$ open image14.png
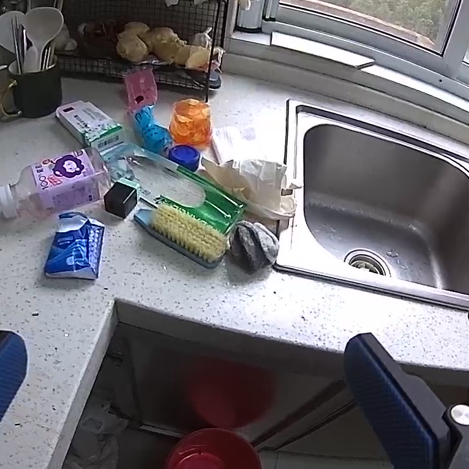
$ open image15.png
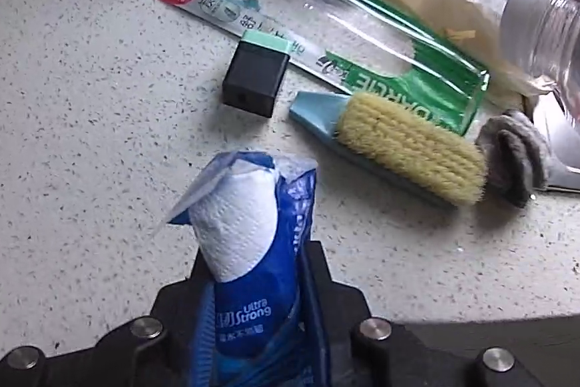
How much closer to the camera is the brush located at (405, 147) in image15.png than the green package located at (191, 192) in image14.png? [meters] 0.283 metres.
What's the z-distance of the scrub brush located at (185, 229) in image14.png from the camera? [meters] About 0.409 metres.
